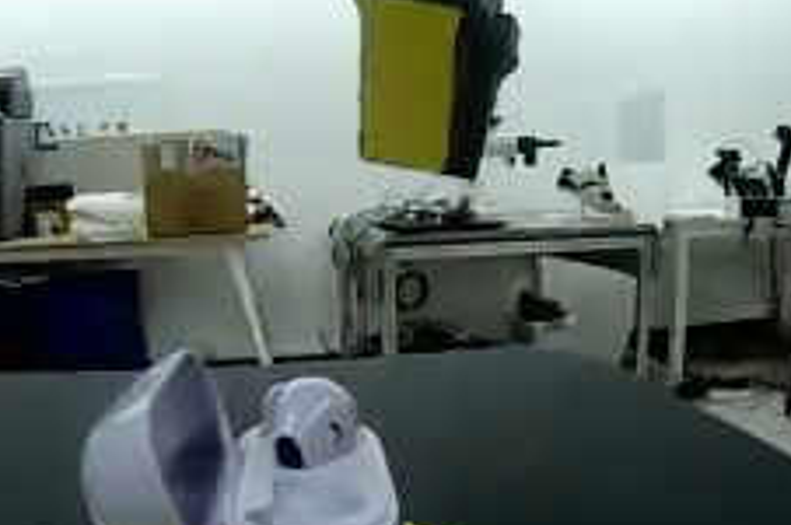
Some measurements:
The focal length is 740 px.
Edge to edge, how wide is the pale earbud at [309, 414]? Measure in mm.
around 15 mm
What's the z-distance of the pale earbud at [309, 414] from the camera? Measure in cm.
around 11.2 cm
